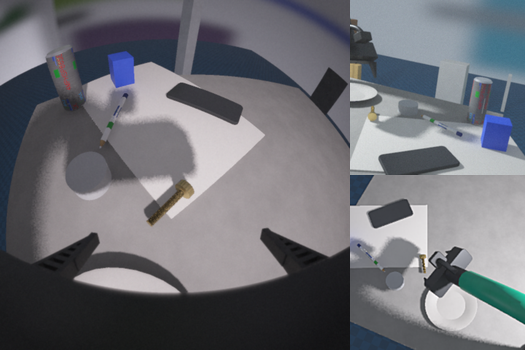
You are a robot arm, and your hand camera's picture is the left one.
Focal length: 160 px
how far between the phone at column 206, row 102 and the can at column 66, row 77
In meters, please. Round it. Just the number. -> 0.28
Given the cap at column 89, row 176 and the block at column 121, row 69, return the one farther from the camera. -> block
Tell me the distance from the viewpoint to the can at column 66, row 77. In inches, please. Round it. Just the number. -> 8
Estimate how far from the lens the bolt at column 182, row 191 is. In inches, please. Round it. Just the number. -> 8
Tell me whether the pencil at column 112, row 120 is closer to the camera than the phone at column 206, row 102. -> Yes
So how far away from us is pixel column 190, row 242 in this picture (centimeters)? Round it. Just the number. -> 18
